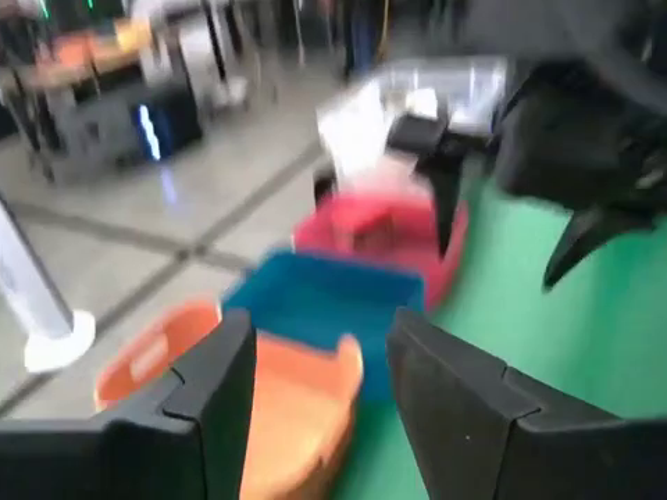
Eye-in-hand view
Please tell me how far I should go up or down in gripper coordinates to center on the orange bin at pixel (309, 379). 7.9 in down
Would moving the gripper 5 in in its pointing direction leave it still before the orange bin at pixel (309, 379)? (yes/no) yes
